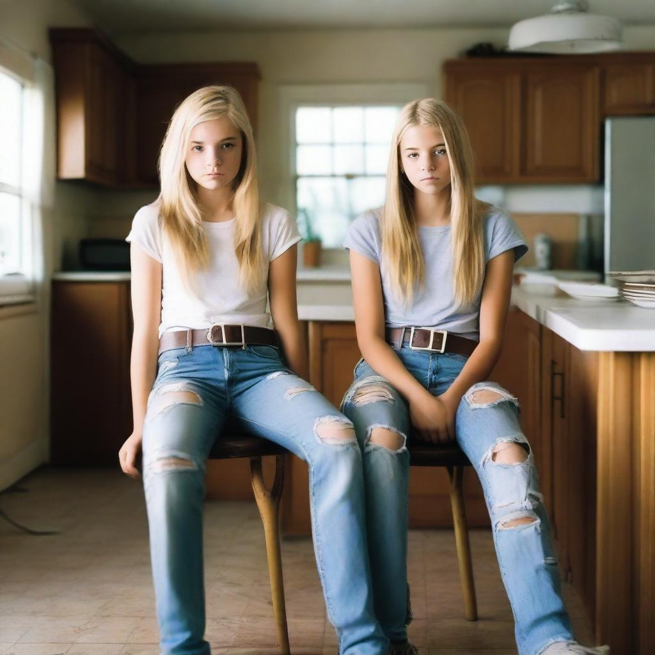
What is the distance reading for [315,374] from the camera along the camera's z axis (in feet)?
8.19

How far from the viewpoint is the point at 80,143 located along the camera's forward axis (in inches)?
157

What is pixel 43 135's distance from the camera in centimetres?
383

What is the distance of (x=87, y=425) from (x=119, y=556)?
1469 millimetres

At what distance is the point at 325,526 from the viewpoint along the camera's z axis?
58.8 inches

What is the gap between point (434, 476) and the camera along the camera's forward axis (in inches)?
103

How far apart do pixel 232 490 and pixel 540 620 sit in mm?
1753

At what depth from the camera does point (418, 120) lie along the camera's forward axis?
183 centimetres

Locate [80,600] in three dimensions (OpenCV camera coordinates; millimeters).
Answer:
(-653, 722, 2156)

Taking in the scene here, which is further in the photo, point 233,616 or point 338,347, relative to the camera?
point 338,347

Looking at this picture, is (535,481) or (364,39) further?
(364,39)

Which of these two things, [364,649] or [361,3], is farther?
[361,3]

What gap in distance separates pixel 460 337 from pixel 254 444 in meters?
0.54

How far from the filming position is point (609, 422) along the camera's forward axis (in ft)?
5.21

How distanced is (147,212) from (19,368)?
2.08m

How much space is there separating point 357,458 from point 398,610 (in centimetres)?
31

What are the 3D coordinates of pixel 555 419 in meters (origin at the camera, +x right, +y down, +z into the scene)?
(0.63, 0.26, 2.25)

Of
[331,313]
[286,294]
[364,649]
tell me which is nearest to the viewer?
[364,649]

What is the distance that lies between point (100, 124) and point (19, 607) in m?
2.83

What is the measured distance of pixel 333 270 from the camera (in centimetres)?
505

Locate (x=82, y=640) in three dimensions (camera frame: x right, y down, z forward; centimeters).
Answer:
(-57, 73, 190)

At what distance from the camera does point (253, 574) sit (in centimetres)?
233

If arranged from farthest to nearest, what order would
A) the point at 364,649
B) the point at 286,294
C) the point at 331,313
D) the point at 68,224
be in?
the point at 68,224, the point at 331,313, the point at 286,294, the point at 364,649
